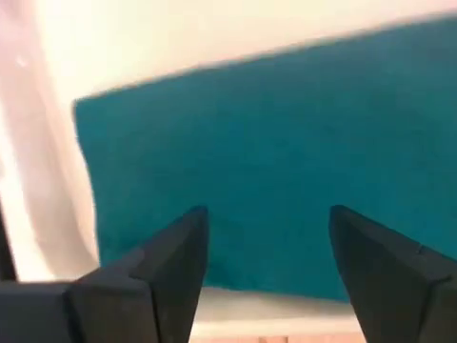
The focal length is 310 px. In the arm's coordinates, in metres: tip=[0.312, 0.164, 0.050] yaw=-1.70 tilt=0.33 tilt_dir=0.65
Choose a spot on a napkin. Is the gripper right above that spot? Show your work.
Napkin: pixel (321, 133)
Where the gripper would land: (288, 194)
Error right in the picture ≈ 0.015 m
Error up in the picture ≈ 0.031 m
Picture right, in the arm's axes = (cos(yaw), sin(yaw)) = (cos(-1.70), sin(-1.70)) = (-0.129, -0.992)
Picture up, in the arm's axes = (-sin(yaw), cos(yaw)) = (0.992, -0.129)
Move = error right * picture right + error up * picture up = 0.015 * (-0.129, -0.992) + 0.031 * (0.992, -0.129) = (0.029, -0.019) m
Target = tip + move = (0.312, 0.164) + (0.029, -0.019) = (0.341, 0.145) m
Length of the move = sqrt(0.029^2 + (-0.019)^2) = 0.035 m
Lined up (within 0.02 m)? 0.035 >= 0.02, so no
